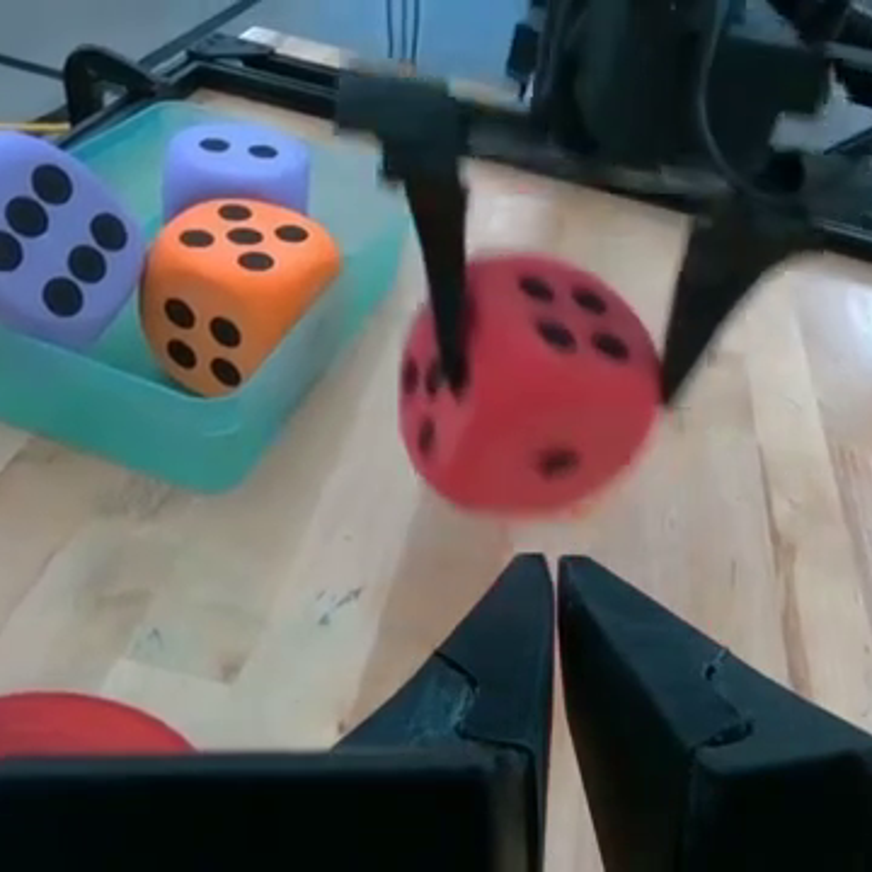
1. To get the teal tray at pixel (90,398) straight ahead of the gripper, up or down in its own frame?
down
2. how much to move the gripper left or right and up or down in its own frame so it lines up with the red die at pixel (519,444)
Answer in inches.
0.1 to the right and 1.6 down
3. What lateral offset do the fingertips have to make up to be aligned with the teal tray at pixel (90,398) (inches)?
7.1 to the left
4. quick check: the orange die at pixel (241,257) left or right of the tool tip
left
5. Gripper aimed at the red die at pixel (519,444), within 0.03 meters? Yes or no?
No
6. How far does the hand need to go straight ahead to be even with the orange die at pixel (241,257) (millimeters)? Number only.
278
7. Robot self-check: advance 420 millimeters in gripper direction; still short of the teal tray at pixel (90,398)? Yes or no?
No
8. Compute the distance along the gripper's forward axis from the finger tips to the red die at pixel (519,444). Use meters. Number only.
0.166
